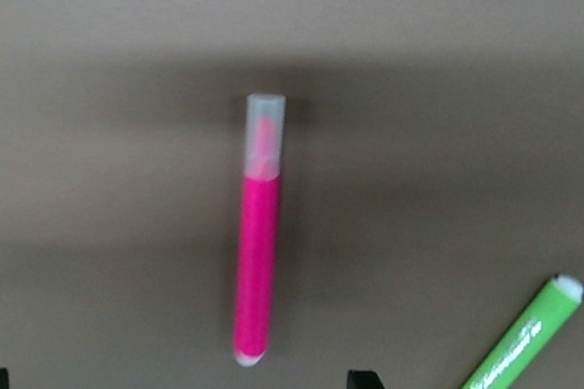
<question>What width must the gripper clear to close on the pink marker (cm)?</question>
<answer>1.7 centimetres</answer>
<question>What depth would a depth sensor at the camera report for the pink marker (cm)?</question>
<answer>26.1 centimetres</answer>
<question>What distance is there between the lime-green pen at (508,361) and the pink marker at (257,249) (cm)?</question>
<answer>13.3 centimetres</answer>
